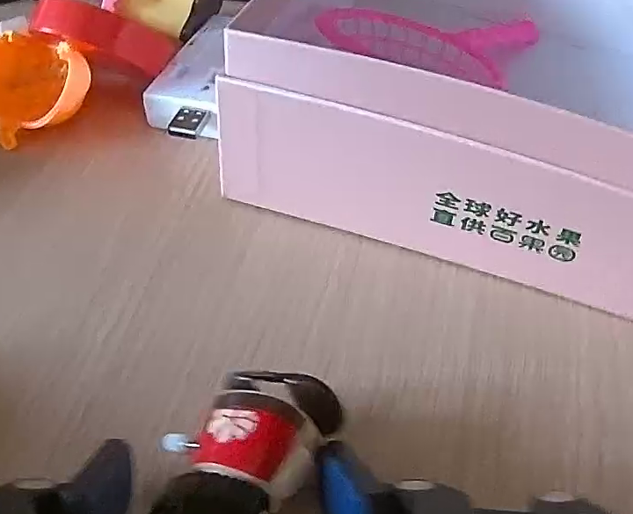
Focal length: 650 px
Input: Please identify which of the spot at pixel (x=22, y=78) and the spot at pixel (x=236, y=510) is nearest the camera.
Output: spot at pixel (x=236, y=510)
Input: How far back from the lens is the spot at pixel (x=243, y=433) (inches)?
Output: 5.0
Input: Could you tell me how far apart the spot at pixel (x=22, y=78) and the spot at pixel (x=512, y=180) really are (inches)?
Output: 8.0
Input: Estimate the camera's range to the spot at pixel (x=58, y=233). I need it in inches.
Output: 8.7
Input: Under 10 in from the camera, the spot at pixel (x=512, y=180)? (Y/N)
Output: Y
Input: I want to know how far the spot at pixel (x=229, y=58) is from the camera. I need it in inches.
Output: 7.6
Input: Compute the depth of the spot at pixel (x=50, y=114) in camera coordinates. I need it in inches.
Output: 9.5
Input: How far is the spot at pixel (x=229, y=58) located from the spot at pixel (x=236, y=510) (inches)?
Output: 5.2
